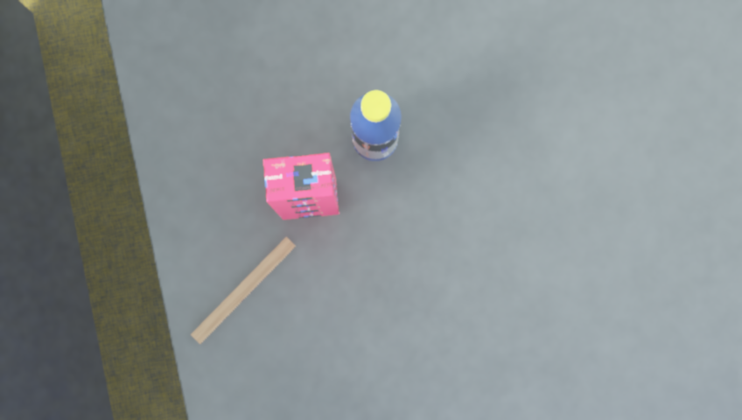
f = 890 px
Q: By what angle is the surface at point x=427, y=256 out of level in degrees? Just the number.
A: 0
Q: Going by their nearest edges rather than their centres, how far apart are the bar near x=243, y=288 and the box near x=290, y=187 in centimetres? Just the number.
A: 2.1
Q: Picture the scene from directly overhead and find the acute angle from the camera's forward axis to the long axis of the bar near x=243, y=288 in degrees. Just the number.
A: 44
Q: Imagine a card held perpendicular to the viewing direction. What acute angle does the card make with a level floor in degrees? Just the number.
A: 7
